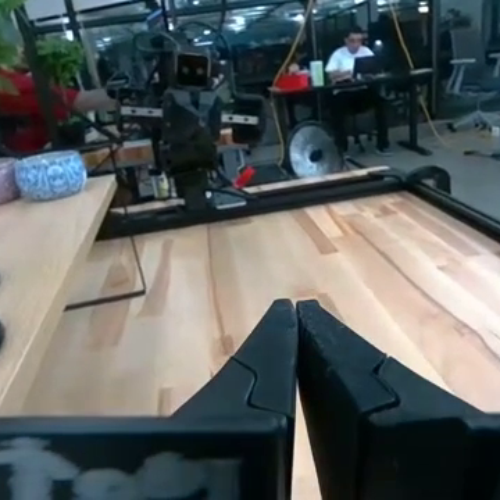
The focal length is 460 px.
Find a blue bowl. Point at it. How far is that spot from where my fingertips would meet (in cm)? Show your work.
Where the fingertips would meet: at (303, 325), depth ≈ 10.9 cm
Blue bowl: at (50, 172), depth ≈ 42.1 cm
Ahead = object depth - fingertip depth = 42.1 - 10.9 = 31.2 cm
Right of the fingertips ≈ -20.5 cm
Down from the fingertips ≈ -8.9 cm
Total distance = √(ahead² + right² + down²) = √(31.2² + (-20.5)² + (-8.9)²) = 38.4 cm
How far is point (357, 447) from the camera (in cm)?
6.2
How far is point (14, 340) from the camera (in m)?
0.192
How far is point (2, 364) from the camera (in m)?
0.176
